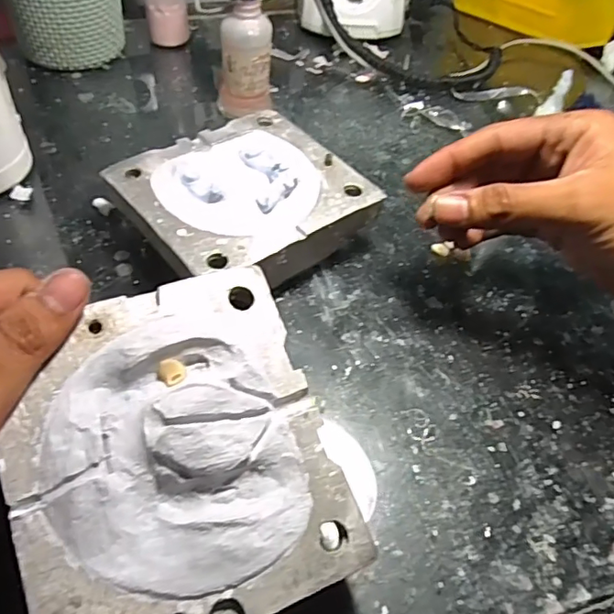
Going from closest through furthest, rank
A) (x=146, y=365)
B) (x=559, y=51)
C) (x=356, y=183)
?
(x=146, y=365)
(x=356, y=183)
(x=559, y=51)

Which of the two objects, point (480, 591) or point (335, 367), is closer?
point (480, 591)

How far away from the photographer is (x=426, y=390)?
0.288m

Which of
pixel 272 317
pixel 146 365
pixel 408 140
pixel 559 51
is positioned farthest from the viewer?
pixel 559 51

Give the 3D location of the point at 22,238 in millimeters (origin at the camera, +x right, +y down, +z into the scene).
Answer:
(-174, -42, 325)

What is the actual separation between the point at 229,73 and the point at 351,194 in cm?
15.9

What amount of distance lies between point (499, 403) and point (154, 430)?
181mm

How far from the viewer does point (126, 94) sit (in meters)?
0.435

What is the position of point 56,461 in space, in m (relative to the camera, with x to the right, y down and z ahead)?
(-0.084, 0.051, 0.181)

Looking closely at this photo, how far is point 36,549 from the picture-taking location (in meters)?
0.173

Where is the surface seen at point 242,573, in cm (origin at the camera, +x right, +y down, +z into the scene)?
(-2.2, 9.0, 18.7)

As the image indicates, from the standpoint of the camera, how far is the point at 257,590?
0.187 m

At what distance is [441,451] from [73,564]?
16.7cm

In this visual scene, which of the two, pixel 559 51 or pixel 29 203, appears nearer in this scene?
pixel 29 203

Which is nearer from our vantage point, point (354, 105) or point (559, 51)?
point (354, 105)

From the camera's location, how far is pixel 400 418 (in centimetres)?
27.6

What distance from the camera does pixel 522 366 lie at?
30.4cm

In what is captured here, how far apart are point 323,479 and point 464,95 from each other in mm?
391

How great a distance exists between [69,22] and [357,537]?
1.390 ft

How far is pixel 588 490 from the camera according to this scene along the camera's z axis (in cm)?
26.2

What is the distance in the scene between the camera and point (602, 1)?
51.3 centimetres

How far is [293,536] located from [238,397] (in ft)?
0.174

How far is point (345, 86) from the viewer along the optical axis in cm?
47.7
